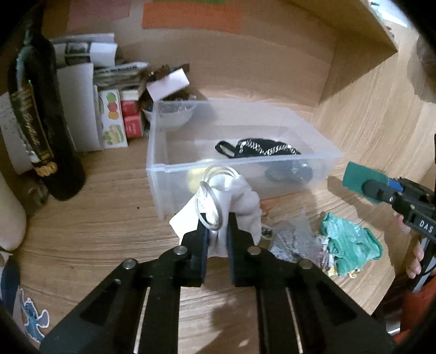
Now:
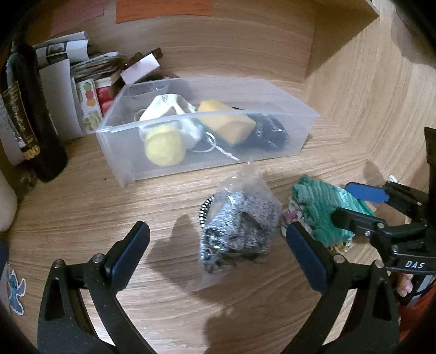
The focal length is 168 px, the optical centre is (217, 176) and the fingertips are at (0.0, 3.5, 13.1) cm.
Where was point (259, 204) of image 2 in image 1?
[303, 244]
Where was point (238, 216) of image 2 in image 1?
[290, 254]
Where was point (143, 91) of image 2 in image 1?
[171, 110]
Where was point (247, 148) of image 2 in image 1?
[280, 184]
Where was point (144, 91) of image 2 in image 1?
[172, 110]
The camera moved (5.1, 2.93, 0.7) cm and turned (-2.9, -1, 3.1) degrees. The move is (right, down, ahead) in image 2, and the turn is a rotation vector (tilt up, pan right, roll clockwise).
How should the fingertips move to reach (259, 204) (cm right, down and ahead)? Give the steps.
Same point in image 1: (303, 244)
Lens distortion: too large to triangulate
Depth ~ 12.0 cm
Right of the camera = (x - centre x) * depth / focal length = (259 - 217) * 12.0 / 168 = 3.0 cm
Down from the camera = (y - centre y) * depth / focal length = (204 - 176) * 12.0 / 168 = 2.0 cm
From the fingertips = (right, down, depth) - fingertips = (3.0, 2.0, 12.0) - (0.0, 3.5, 13.1) = (3.0, -1.5, -1.1) cm
Is that point where the fingertips would close? maybe
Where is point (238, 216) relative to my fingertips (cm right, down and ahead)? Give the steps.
Same point in image 1: (290, 254)
Lens distortion: too large to triangulate
Depth ~ 11.1 cm
Right of the camera = (x - centre x) * depth / focal length = (238 - 217) * 11.1 / 168 = 1.4 cm
Down from the camera = (y - centre y) * depth / focal length = (216 - 176) * 11.1 / 168 = 2.6 cm
From the fingertips = (right, down, depth) - fingertips = (1.4, 2.6, 11.1) - (0.0, 3.5, 13.1) = (1.4, -0.9, -2.0) cm
Is that point where the fingertips would close? maybe
